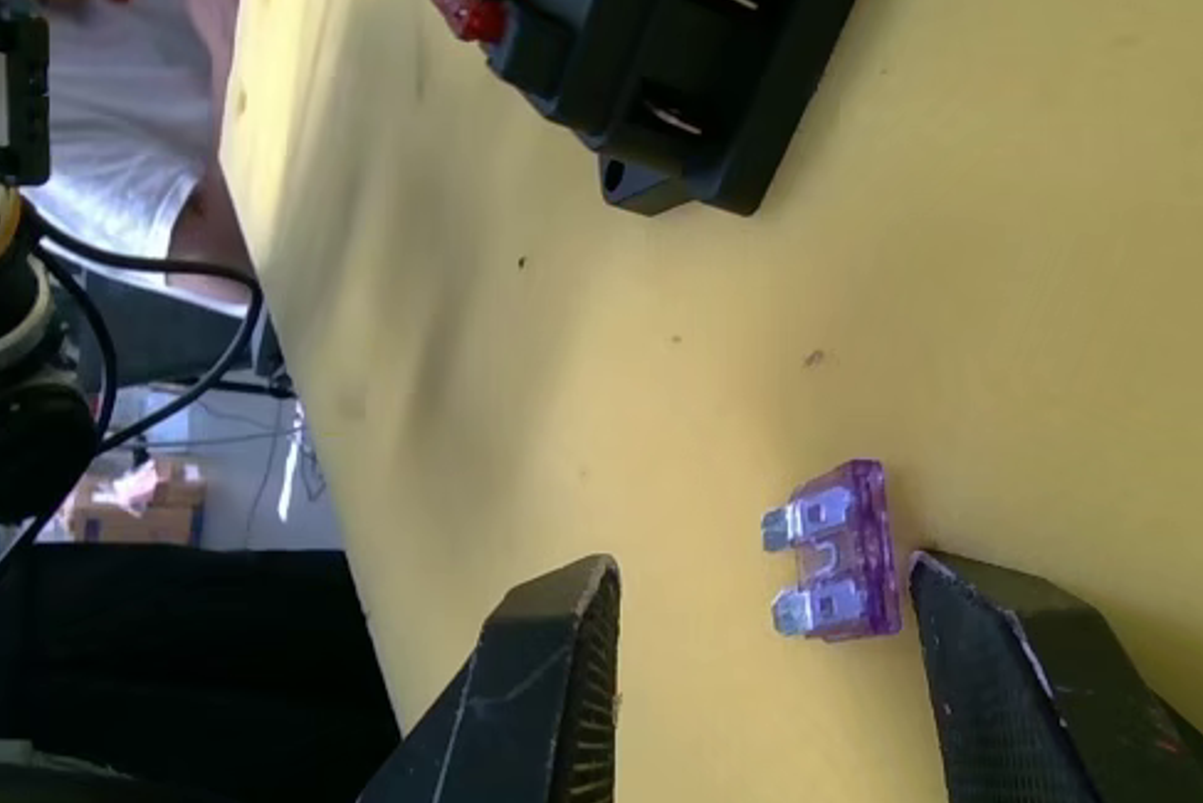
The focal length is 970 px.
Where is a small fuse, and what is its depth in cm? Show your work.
Pixel: (838, 557)
Edge pixels: (820, 474), (842, 638)
Size in pixels = sqrt((842 - 820)^2 + (638 - 474)^2) = 165 px
Real size: about 1.8 cm
Depth = focal length * real size / size in pixels = 970 * 1.8 / 165 = 10.6 cm
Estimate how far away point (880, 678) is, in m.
0.109
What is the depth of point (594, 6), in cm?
11.2
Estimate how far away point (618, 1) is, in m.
0.112
